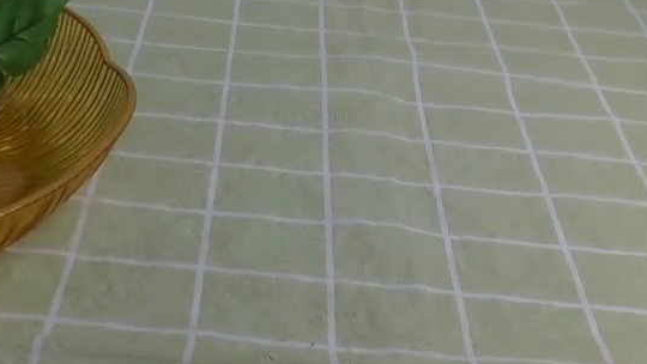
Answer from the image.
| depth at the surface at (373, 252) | 41.8 centimetres |
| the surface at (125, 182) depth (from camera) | 44.0 centimetres |
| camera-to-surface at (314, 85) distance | 54.1 centimetres |
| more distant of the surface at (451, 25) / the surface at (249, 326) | the surface at (451, 25) |
